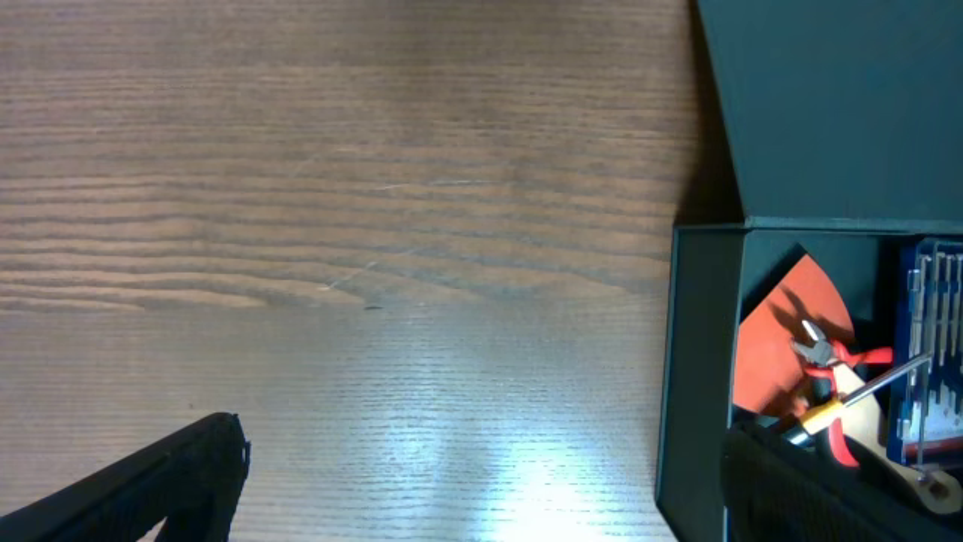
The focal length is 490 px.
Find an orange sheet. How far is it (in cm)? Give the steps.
Location: (804, 298)
Edge pixels: (740, 407), (832, 284)
Size in pixels = sqrt((832 - 740)^2 + (407 - 284)^2) = 154 px
Real size ≈ 9.2 cm
Distance = focal length * real size / size in pixels = 490 * 9.2 / 154 = 29.3 cm
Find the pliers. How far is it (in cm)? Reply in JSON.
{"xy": [828, 353], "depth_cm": 27.0}
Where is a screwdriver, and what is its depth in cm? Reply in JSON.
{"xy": [820, 414], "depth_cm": 27.1}
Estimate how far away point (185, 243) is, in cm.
29.4
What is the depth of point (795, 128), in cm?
23.8
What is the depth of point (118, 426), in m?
0.303
